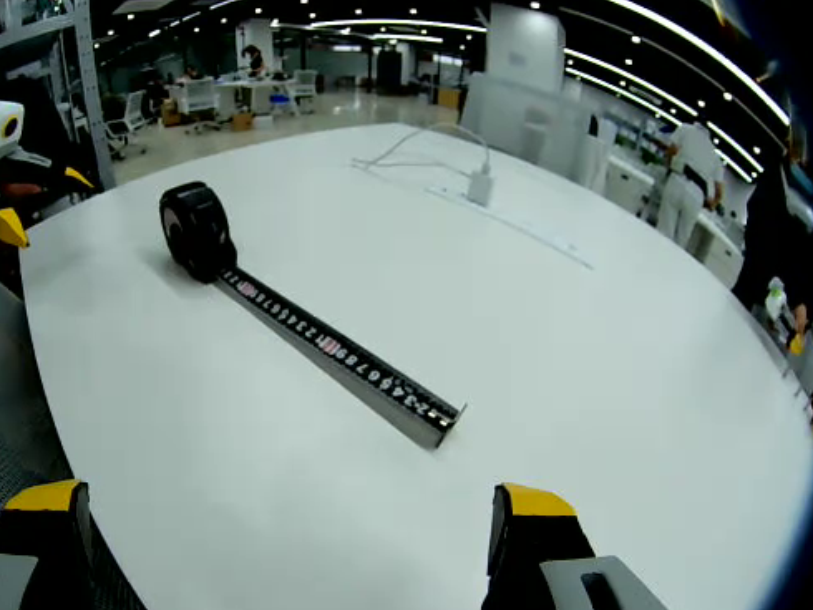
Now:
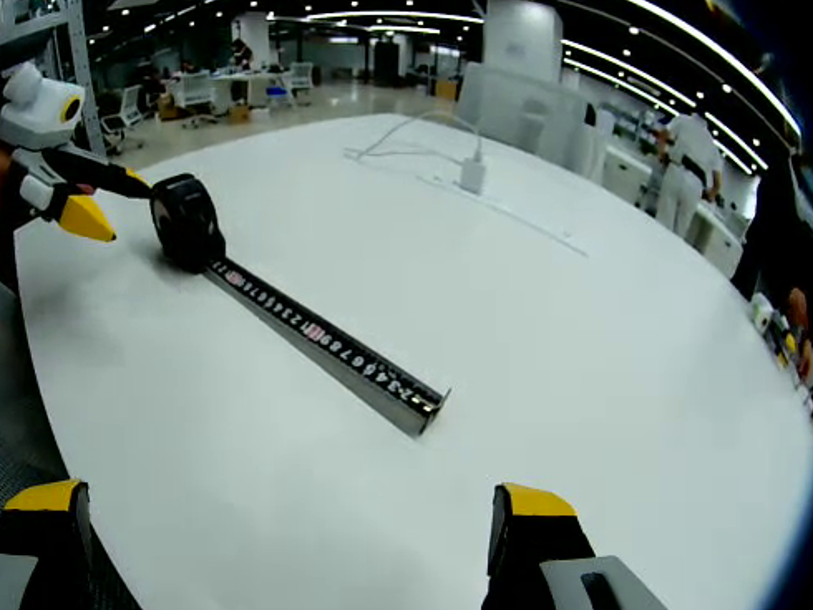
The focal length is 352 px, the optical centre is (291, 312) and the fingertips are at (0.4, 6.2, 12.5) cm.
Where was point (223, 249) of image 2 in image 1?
[234, 259]
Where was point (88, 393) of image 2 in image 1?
[92, 395]
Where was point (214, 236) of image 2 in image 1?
[226, 245]
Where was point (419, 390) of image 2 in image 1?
[435, 405]
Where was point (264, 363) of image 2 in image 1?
[273, 373]
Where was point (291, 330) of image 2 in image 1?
[305, 343]
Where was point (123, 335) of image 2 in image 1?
[130, 341]
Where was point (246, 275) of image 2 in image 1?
[259, 287]
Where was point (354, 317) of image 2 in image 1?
[370, 332]
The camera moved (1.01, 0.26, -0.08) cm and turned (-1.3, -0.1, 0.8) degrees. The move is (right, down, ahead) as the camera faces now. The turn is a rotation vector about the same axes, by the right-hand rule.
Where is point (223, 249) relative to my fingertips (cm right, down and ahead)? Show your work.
Same point in image 1: (234, 259)
Lens distortion: too large to triangulate
Depth by eye: about 32.4 cm
Right of the camera: about -6.5 cm
Down from the camera: about -6.0 cm
From the fingertips = (right, down, depth) - fingertips = (-6.5, -6.0, 32.4) - (0.4, 6.2, 12.5) = (-6.9, -12.2, 19.9) cm
Between the fingers? no
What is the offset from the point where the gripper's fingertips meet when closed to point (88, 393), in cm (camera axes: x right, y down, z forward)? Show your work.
Same point in image 1: (92, 395)
Lens distortion: too large to triangulate
Depth by eye: about 21.5 cm
Right of the camera: about -14.3 cm
Down from the camera: about 5.7 cm
From the fingertips = (right, down, depth) - fingertips = (-14.3, 5.7, 21.5) - (0.4, 6.2, 12.5) = (-14.7, -0.5, 9.0) cm
Between the fingers? no
